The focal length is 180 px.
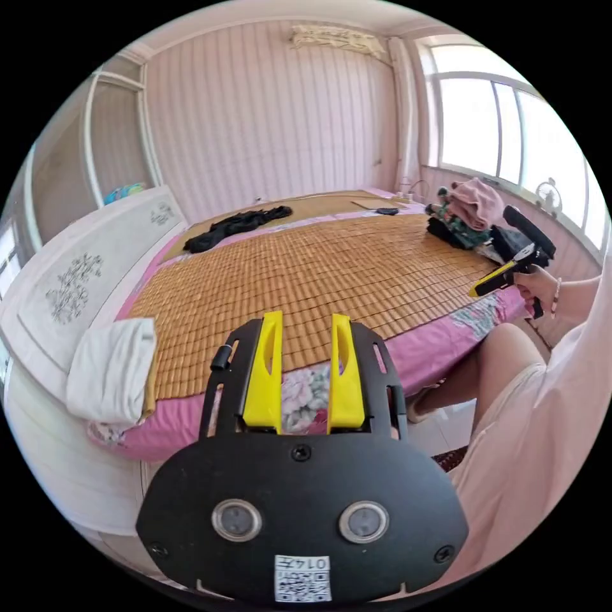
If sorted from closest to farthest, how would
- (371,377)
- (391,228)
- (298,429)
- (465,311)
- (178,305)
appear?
(371,377) < (298,429) < (465,311) < (178,305) < (391,228)

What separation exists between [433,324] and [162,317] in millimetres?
843

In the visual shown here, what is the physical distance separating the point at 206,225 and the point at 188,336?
1.36 meters

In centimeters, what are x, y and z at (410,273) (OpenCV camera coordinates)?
(33.6, -12.6, 52.5)

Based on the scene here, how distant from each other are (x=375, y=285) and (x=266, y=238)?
0.61 meters

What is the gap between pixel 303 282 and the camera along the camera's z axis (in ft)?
1.80

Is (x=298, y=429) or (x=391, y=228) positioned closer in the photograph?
(x=298, y=429)

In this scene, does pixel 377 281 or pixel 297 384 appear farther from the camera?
pixel 377 281

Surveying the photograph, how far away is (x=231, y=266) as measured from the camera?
2.278 ft

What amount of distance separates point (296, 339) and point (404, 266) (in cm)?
44.8

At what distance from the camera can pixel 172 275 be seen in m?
0.75

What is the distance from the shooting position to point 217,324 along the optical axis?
45.8 cm

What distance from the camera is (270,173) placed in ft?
4.59

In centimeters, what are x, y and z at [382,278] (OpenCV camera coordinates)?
(22.9, -10.3, 52.0)

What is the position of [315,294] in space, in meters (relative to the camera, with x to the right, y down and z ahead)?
(0.021, -0.049, 0.499)

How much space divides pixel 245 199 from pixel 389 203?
133.8 cm

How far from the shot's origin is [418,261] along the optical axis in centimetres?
57.1

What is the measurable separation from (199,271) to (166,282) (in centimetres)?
19.5

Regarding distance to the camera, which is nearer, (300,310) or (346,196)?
(300,310)

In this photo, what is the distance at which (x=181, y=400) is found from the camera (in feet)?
1.03

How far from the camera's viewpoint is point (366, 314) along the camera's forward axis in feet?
1.40

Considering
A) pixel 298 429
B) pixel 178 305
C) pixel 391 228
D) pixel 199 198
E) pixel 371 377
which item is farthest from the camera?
pixel 199 198

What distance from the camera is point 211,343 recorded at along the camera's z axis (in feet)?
1.36
